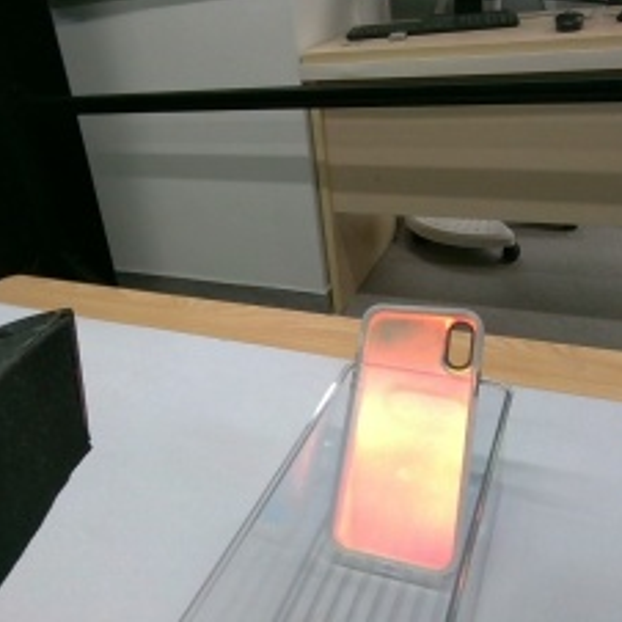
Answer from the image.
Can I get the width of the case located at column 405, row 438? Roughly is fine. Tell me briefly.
The estimated width of the case located at column 405, row 438 is 7 cm.
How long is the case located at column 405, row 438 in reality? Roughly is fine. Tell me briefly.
The actual length of the case located at column 405, row 438 is close to 14 cm.
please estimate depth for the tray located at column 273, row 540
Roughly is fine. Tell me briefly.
The tray located at column 273, row 540 has a depth from the camera of 29 cm.
